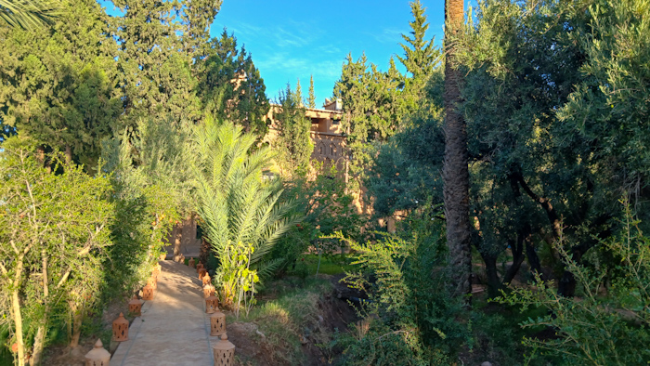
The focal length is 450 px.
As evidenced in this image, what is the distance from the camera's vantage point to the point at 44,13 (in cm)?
1262

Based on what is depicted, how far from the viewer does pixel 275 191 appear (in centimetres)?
1409

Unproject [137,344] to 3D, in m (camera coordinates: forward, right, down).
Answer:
(7.68, -3.21, 2.77)

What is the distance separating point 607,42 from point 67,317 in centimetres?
931

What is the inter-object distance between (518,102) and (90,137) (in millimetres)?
18216

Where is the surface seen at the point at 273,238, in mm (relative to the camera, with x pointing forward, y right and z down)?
(11109, -1280, 1373)

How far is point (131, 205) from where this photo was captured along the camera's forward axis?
753 centimetres

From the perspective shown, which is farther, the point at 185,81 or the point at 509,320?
the point at 185,81

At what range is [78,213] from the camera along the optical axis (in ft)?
19.1

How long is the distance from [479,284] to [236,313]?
10.8 meters

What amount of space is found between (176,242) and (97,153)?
5.99 metres

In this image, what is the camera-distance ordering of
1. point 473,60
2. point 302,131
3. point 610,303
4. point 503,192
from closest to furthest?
point 610,303 < point 473,60 < point 503,192 < point 302,131

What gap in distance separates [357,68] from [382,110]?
310 cm

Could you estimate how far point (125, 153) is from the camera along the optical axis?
16.5 m

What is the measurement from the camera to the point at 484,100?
920 cm

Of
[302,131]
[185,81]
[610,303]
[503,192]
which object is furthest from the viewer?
[302,131]

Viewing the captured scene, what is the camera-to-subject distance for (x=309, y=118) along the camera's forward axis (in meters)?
28.5

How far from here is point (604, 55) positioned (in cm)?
704

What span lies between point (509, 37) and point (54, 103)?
19.8m

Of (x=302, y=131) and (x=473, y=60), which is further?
(x=302, y=131)

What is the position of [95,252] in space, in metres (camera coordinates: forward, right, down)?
(6.78, -3.48, 1.05)

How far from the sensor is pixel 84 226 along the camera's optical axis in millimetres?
6012

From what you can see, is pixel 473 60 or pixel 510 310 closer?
pixel 473 60
